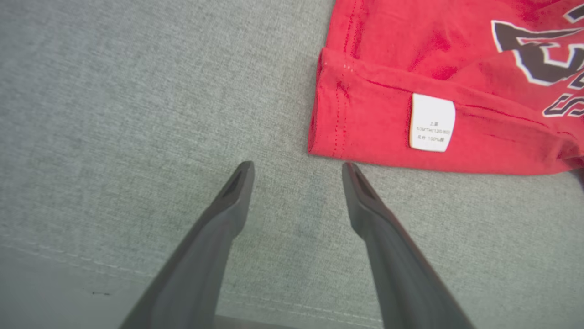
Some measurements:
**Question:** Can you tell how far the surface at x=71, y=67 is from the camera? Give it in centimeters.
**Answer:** 10.0

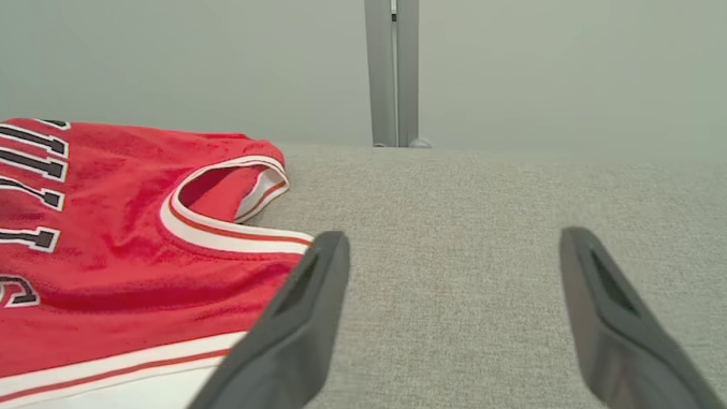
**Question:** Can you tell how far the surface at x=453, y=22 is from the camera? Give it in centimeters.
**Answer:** 74.4

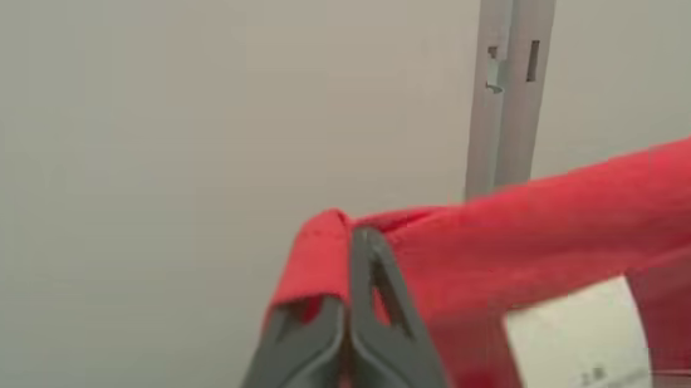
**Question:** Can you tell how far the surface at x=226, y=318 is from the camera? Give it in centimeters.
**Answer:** 47.9

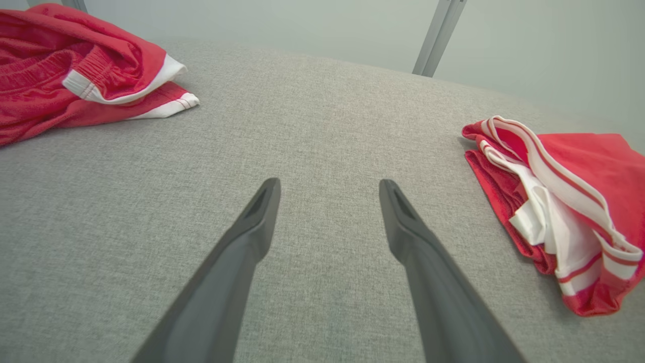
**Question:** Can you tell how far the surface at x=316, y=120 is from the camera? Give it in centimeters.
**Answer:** 26.4

